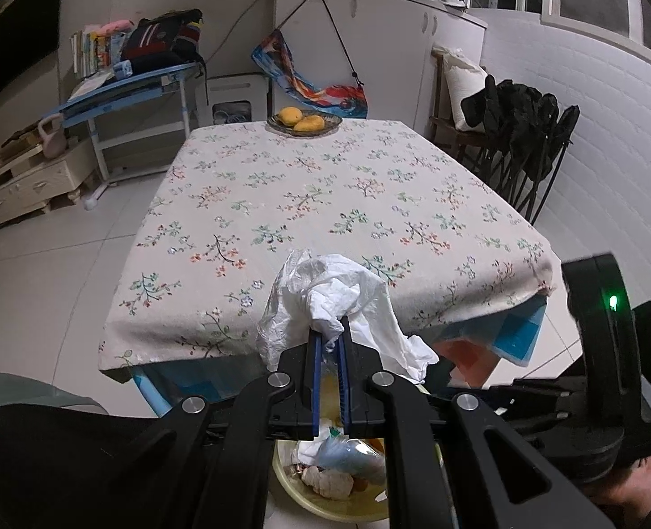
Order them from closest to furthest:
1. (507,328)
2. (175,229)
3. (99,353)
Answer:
(99,353) → (175,229) → (507,328)

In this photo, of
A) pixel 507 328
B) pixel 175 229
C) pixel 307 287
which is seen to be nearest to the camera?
pixel 307 287

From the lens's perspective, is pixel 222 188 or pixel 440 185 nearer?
pixel 222 188

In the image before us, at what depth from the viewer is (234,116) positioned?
1.164 meters

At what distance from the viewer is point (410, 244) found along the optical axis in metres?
0.260

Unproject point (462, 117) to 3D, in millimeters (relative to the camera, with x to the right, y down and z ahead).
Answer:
(675, -715, 1096)

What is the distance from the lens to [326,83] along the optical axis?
112.9 cm

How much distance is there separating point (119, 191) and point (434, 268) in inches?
61.15

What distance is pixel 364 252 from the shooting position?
0.247 metres

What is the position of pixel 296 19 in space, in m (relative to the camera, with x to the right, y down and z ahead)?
(-0.131, -1.100, 0.869)

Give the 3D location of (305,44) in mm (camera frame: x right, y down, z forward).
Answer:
(-93, -1007, 968)

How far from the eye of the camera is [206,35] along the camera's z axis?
96.4 centimetres

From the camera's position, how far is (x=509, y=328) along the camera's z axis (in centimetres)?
32.1

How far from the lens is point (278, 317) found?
0.119 meters

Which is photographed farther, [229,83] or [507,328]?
[229,83]

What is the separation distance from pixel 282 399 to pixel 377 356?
0.118ft

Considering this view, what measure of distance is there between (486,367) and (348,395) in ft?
1.367

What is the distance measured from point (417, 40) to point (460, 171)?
1.191 m

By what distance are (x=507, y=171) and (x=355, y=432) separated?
55.12 inches

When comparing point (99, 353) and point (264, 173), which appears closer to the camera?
point (99, 353)

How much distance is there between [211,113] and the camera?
1.113 meters

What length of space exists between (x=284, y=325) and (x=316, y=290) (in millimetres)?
25

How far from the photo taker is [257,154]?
16.02 inches
